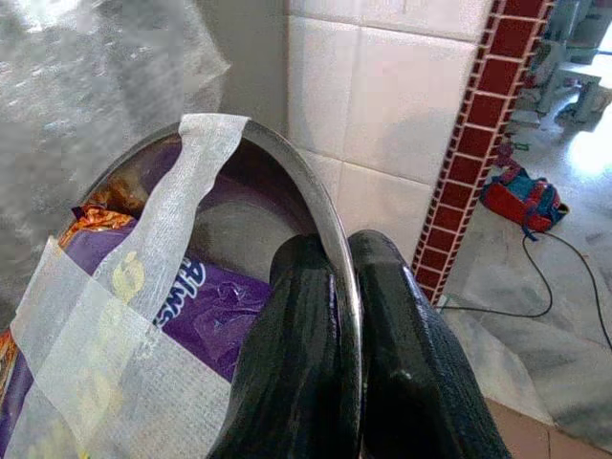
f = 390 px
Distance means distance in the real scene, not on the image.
Point column 244, row 123 and point column 470, row 88 are 0.53 meters apart.
The picture puts point column 151, row 31 at a depth of 0.26 meters.
A straight line from point column 386, row 167 to point column 325, row 302 would be 0.64 meters long.
The distance from point column 117, row 47 to point column 151, row 31 is 0.05 meters.
Between point column 117, row 47 and point column 325, row 302, the one lying at greater depth is point column 117, row 47.
